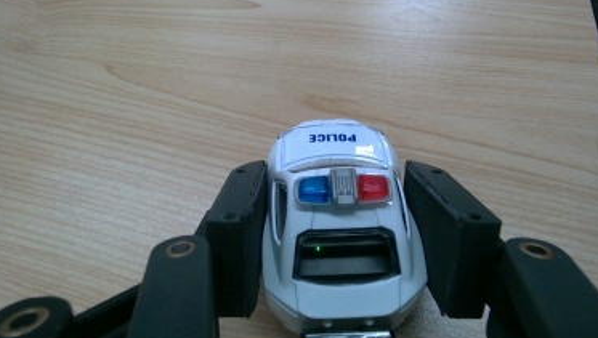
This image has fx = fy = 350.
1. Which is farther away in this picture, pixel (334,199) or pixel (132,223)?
Pixel (132,223)
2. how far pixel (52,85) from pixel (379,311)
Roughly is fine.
Approximately 16 cm
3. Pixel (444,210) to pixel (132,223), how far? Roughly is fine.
Approximately 10 cm
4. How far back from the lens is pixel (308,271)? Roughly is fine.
Approximately 7 cm
